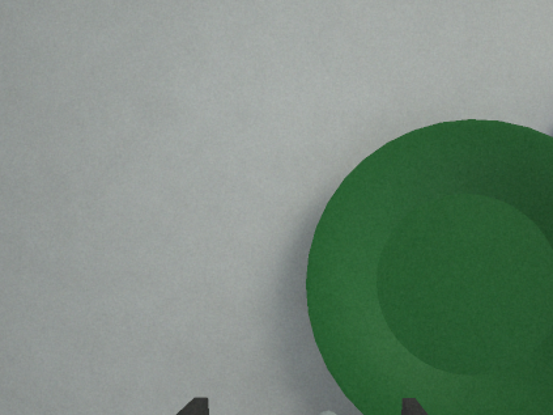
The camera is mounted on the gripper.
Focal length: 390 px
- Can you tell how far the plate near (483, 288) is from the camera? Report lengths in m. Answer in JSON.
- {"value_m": 0.208}
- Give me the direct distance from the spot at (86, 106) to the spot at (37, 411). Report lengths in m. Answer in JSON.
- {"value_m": 0.200}
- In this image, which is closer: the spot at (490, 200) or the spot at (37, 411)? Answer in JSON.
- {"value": "spot at (490, 200)"}
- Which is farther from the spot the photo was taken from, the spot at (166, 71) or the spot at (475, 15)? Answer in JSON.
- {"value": "spot at (166, 71)"}
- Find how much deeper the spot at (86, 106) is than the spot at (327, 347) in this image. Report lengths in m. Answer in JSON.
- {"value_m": 0.070}
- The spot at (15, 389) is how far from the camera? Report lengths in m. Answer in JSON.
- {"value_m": 0.274}
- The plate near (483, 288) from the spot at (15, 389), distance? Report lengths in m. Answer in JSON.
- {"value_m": 0.301}
